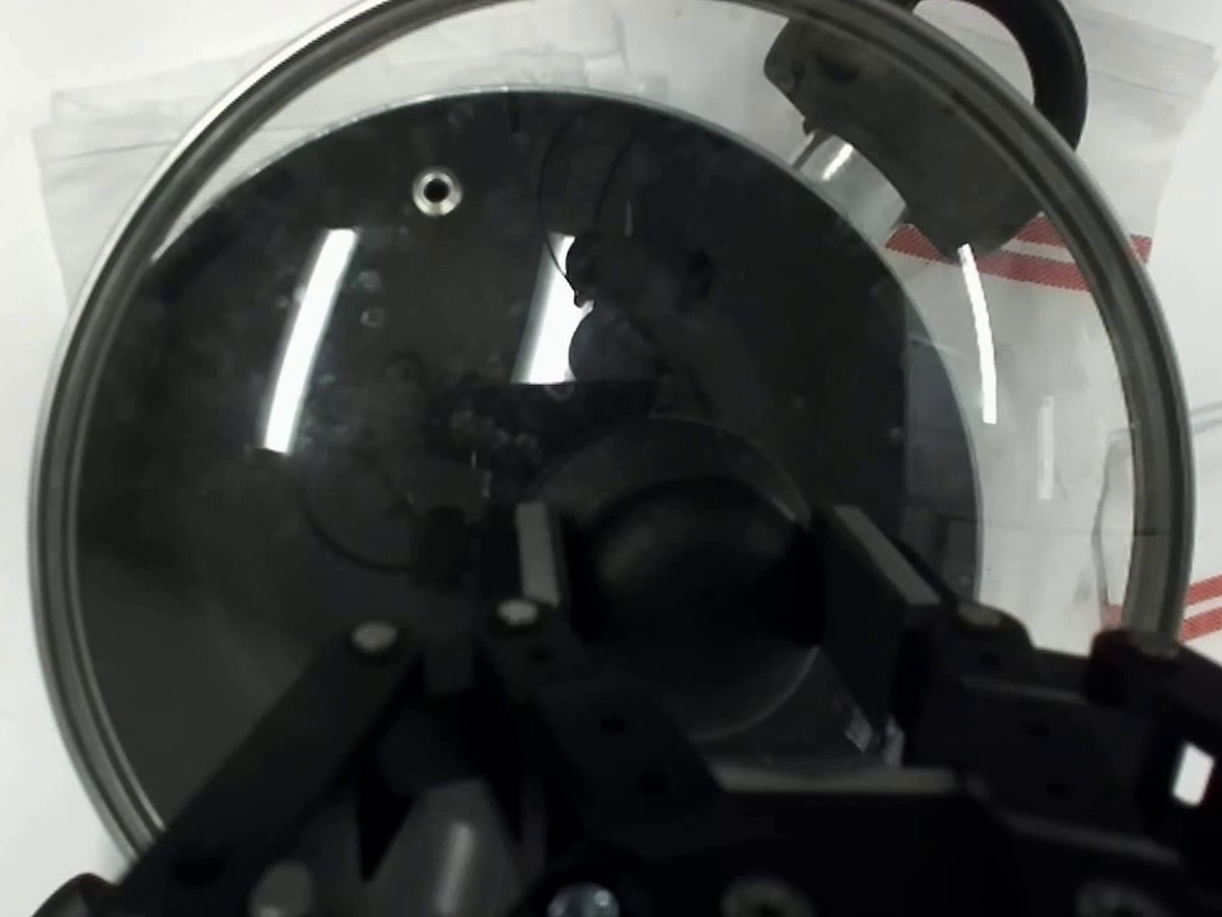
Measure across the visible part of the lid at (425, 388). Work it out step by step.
True span ≈ 24.9 cm
Endpoints: (38, 470), (1126, 241)
Span in pixels = sqrt((1126 - 38)^2 + (470 - 241)^2) = 1112 px
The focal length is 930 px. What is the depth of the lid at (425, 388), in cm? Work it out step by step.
Depth = focal length * true span / span in pixels = 930 * 24.9 / 1112 = 20.8 cm
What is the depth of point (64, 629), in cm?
20.7
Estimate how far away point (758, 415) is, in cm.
21.5
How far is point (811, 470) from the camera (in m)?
0.216
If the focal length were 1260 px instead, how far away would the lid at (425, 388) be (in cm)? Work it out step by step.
Depth = focal length * true span / span in pixels = 1260 * 24.9 / 1112 = 28.2 cm
